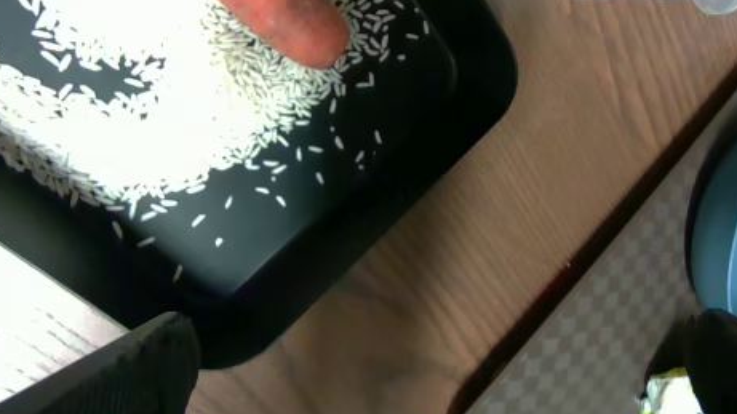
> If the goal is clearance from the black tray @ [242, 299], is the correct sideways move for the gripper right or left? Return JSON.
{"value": "right"}
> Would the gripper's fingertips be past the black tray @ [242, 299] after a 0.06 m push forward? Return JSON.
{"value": false}
